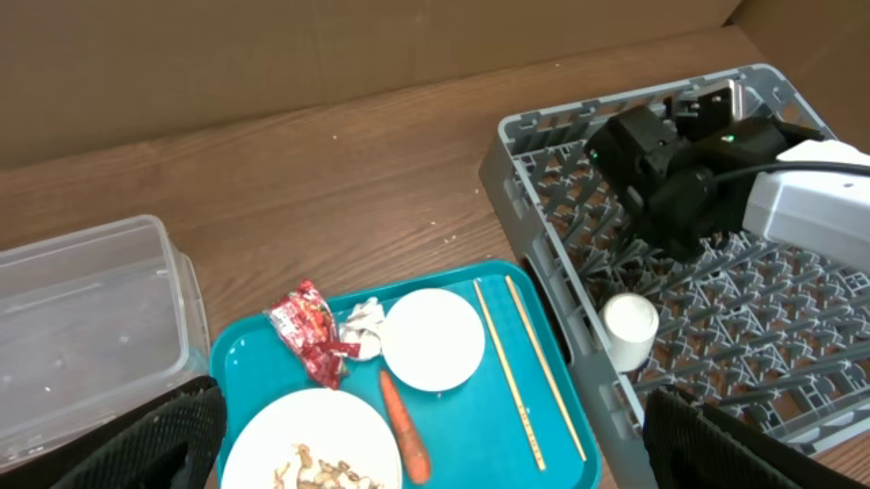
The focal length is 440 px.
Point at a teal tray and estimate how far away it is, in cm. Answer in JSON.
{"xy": [466, 419], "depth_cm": 52.2}
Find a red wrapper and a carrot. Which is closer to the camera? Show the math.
Red wrapper: pixel (301, 314), depth ≈ 53.0 cm
Carrot: pixel (415, 455), depth ≈ 48.0 cm
Comparison: 48.0 < 53.0
Closer to the camera: carrot
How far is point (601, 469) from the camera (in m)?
0.515
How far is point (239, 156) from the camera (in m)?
0.653
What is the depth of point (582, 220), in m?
0.617
